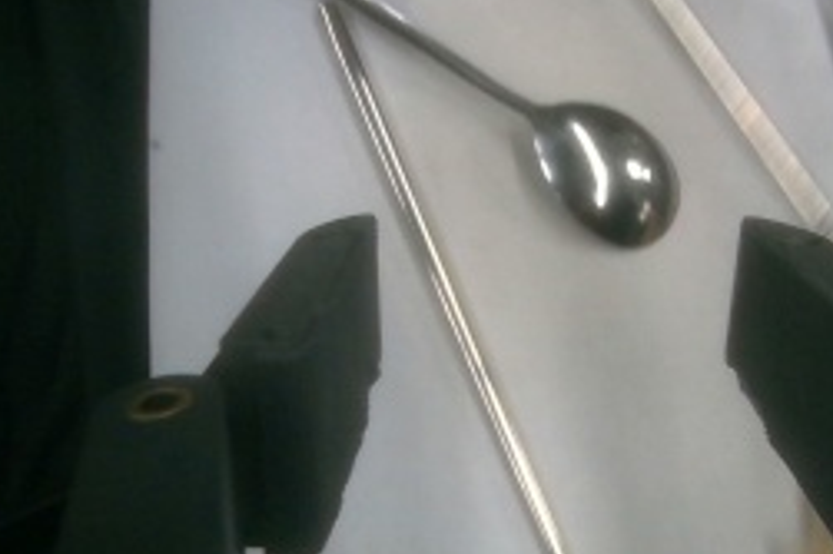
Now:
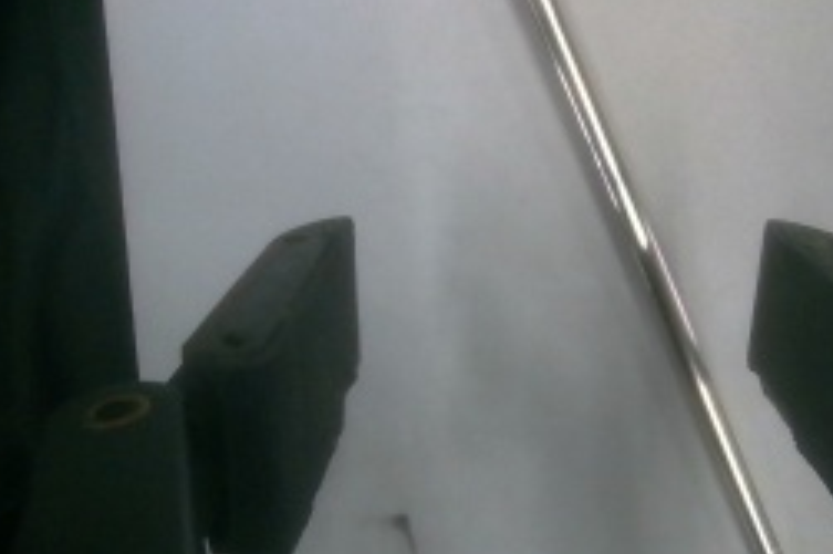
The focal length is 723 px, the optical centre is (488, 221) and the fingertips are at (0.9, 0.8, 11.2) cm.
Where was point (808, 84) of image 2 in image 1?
[615, 337]
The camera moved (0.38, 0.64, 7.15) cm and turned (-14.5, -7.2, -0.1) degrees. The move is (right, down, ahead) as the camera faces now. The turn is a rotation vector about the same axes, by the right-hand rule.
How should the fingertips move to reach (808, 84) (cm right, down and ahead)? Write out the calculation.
Same point in image 1: (615, 337)
Lens distortion: small
With the camera's turn undone = (615, 337) rotated by (14.5, 7.2, 0.1) degrees = (710, 154)
Parallax in x = 710 - 808 = -98 px
Pixels from centre = 710 - 488 = 222 px
Depth = (focal length · move right - pixels from centre · move ahead) / parallax = (723 · 0.38 - 222 · 7.15) / (-98) = (274.74 - 1587.3) / (-98) = -1312.56 / (-98) = 13.4 cm
Right of the camera = (x - centre x) · depth / focal length = (808 - 488) · 13.4 / 723 = 5.9 cm
Down from the camera = (y - centre y) · depth / focal length = (84 - 221) · 13.4 / 723 = -2.5 cm
From the fingertips = (right, down, depth) - fingertips = (5.9, -2.5, 13.4) - (0.9, 0.8, 11.2) = (5.0, -3.3, 2.2) cm
Would the fingertips close on that exact spot? no
